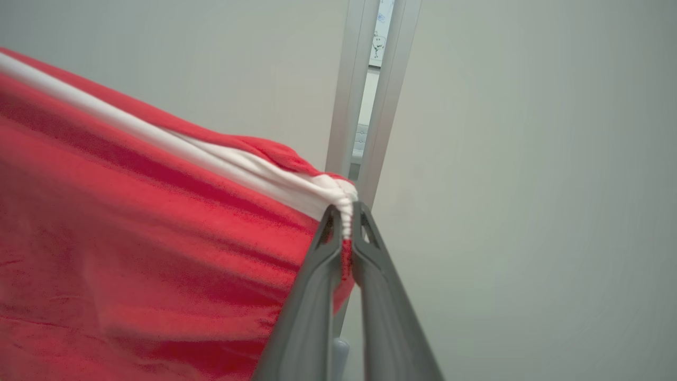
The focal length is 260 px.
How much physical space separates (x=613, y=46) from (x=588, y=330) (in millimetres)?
455

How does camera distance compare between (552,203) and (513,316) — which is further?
(513,316)

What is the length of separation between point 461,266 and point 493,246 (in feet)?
0.19

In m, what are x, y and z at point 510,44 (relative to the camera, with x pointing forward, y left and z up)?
(0.324, -0.219, 0.184)

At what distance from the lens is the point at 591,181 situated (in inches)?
14.22

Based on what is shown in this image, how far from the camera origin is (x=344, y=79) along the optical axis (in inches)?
14.12

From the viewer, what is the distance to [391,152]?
15.09 inches

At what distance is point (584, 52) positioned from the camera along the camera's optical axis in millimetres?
315

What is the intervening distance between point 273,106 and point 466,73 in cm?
26.6

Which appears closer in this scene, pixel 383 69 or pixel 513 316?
pixel 383 69

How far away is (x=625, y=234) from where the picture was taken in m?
0.38

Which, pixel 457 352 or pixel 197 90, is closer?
pixel 197 90

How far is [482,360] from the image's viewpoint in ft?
1.58

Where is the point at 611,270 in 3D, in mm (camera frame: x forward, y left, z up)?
(398, -436, -129)

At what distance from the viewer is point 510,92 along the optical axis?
342 millimetres

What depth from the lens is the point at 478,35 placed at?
0.32 metres

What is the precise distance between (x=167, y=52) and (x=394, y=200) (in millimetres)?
399
